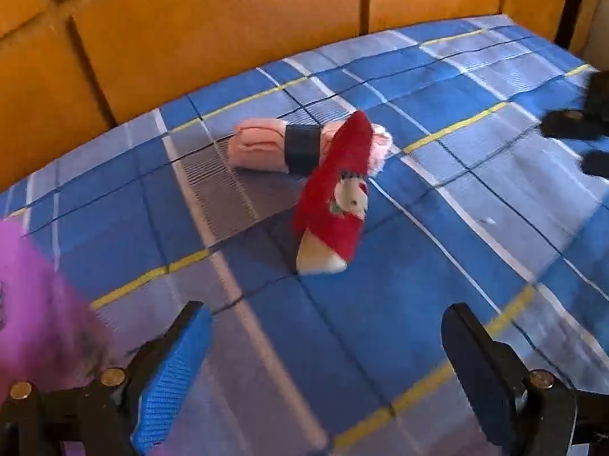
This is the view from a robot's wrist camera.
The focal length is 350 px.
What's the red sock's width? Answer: 4.2 cm
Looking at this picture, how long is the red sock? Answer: 11.2 cm
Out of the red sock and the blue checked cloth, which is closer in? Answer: The blue checked cloth
